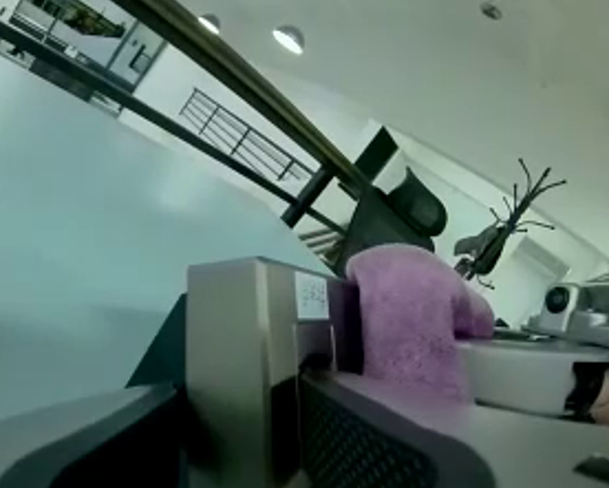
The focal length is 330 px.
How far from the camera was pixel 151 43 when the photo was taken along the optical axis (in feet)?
16.894

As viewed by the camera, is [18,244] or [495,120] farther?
[495,120]

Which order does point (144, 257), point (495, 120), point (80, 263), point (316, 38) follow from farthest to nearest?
point (316, 38)
point (495, 120)
point (144, 257)
point (80, 263)

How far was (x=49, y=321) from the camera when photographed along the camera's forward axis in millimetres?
144

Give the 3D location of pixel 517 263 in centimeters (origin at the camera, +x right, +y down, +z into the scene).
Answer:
(326.5, 34.7, 484.1)

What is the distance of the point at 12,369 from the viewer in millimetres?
109

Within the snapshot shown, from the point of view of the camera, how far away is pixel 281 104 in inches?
34.24

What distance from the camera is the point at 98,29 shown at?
4638 mm

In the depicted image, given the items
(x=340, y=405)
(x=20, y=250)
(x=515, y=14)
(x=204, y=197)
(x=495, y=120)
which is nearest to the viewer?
(x=340, y=405)

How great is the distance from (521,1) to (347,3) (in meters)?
2.238

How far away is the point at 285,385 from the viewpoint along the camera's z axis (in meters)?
0.109

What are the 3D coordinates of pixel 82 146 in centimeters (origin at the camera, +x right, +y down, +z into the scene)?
(-27.0, -11.7, 34.0)

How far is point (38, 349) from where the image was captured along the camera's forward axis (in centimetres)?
12.8

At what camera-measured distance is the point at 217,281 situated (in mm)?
105

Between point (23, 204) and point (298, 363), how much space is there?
0.741 ft

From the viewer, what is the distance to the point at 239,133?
560.6 cm

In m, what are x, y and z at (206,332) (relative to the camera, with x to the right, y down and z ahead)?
(-0.031, 0.030, 0.105)

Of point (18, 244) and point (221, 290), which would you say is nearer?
point (221, 290)

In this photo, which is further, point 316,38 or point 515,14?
point 316,38

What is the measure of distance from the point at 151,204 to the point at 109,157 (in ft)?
0.324

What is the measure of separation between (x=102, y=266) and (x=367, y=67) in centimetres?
515.5

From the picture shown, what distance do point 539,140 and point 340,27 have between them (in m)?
3.081

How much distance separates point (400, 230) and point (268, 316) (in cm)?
132.9
